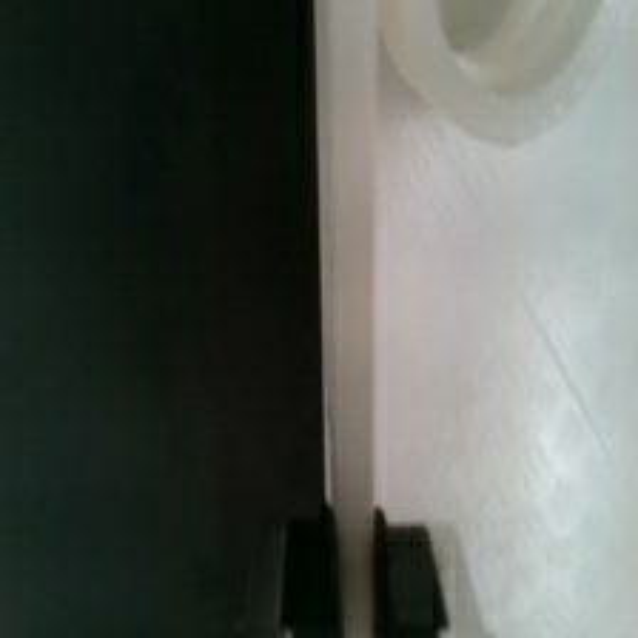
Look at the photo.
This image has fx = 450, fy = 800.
So how far away from us is the spot at (18,459) in this picture? Answer in inches.
4.1in.

Quick check: how far is the spot at (152,514) from the spot at (437,326)? Answer in inches.
2.8in.

Seen from the camera, which is farther off, the spot at (434,38) or the spot at (400,516)?
The spot at (400,516).

